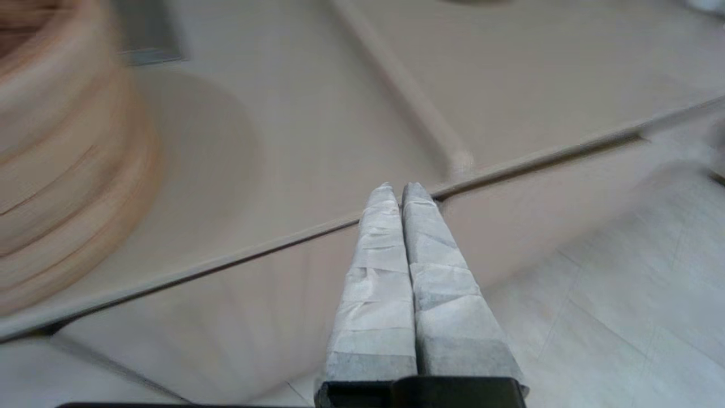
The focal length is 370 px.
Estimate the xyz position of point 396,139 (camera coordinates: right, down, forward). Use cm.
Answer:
(3.9, -8.1, 45.1)

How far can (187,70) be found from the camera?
457 millimetres

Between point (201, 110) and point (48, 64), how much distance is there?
224 millimetres

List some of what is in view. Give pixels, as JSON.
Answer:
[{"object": "lidded steamer", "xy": [56, 170]}]

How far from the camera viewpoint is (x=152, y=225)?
334 millimetres

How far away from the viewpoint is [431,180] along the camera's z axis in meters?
0.425

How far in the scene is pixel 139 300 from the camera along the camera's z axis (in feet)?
1.030

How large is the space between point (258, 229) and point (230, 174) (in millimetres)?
75

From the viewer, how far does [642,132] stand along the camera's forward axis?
624mm

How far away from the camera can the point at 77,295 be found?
0.285m

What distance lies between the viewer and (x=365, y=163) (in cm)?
42.3

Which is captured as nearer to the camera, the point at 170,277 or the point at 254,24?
the point at 170,277

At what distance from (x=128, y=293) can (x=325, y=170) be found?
0.715ft

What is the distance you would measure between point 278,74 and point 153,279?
30.0 cm

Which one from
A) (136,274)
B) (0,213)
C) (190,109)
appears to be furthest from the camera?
(190,109)

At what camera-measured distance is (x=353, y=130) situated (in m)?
0.448

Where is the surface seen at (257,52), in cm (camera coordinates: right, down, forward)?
(-14.7, -20.9, 49.9)
